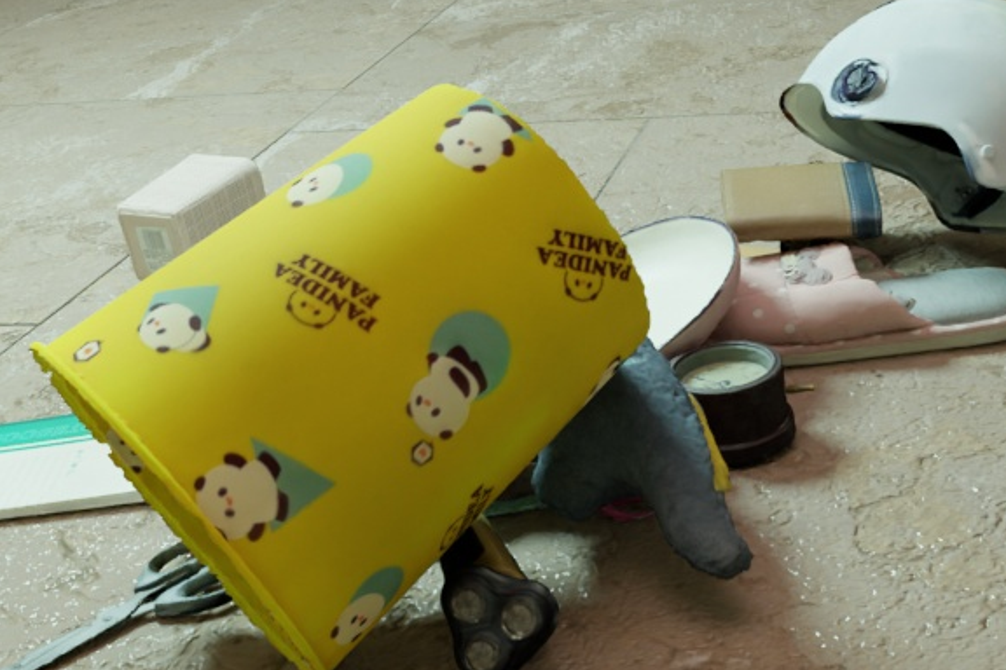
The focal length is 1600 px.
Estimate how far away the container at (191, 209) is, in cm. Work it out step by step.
Edge pixels: (127, 247), (254, 162)
Physical size ~ 14.0 cm
Size in the image = sqrt((254 - 127)**2 + (247 - 162)**2) = 153 px
Distance from the camera = focal length * physical size / size in the image = 1600 * 14.0 / 153 = 146.4 cm
